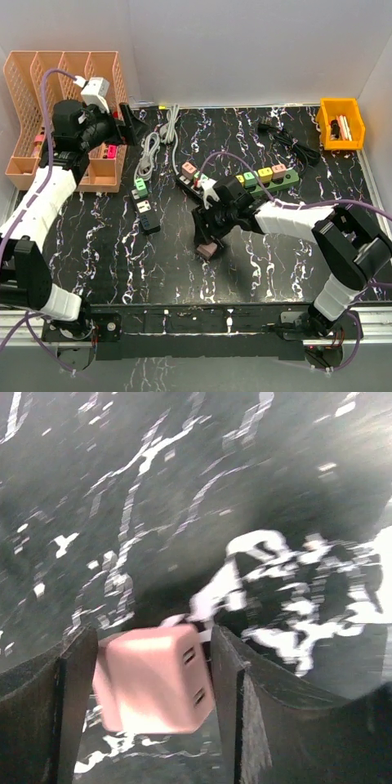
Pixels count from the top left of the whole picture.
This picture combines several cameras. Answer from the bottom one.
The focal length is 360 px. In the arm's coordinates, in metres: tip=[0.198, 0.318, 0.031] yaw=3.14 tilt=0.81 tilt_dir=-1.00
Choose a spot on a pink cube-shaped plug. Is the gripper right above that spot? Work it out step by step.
Pink cube-shaped plug: pixel (155, 678)
Spot straight below the gripper: (152, 633)
Gap right in the image: about 0.006 m
Gap up in the image: about -0.015 m
Image right, in the arm's axes = (cos(yaw), sin(yaw)) = (cos(3.14), sin(3.14)) = (-1.000, 0.002)
Image up, in the arm's axes = (-sin(yaw), cos(yaw)) = (-0.002, -1.000)
Move = gap right * image right + gap up * image up = 0.006 * (-1.000, 0.002) + (-0.015) * (-0.002, -1.000) = (-0.006, 0.015) m
New position = tip + move = (0.198, 0.318) + (-0.006, 0.015) = (0.192, 0.333) m
Length of the move = sqrt((-0.006)^2 + 0.015^2) = 0.016 m
Lined up (within 0.02 m)? 0.016 < 0.02, so yes
